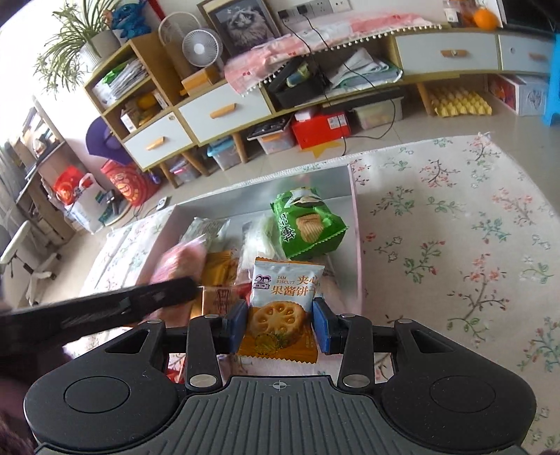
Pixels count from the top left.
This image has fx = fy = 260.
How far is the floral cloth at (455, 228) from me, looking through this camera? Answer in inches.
about 8.6 in
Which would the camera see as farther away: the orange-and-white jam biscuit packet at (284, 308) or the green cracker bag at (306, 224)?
the green cracker bag
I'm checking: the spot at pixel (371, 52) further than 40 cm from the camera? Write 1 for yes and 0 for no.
1
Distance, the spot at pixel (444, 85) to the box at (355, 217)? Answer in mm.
about 1193 mm
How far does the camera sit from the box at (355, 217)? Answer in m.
about 0.220 m
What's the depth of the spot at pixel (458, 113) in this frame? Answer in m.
about 0.814 m
